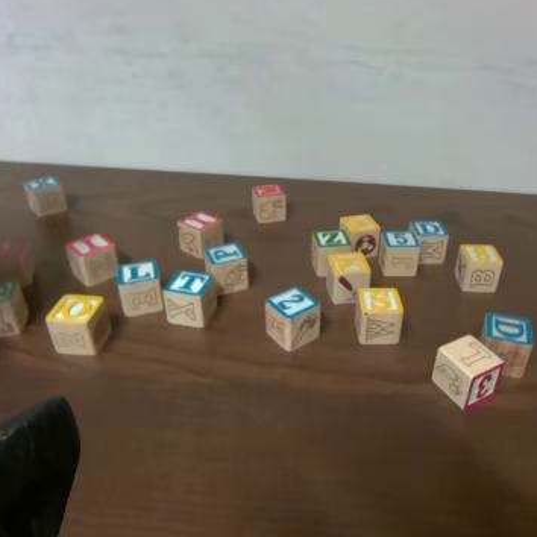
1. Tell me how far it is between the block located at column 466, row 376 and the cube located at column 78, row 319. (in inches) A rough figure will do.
10 inches
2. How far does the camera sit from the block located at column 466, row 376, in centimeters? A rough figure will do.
29 centimeters
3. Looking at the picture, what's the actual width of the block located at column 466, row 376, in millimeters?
43 millimeters
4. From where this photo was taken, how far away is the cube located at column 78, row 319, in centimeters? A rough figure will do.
33 centimeters
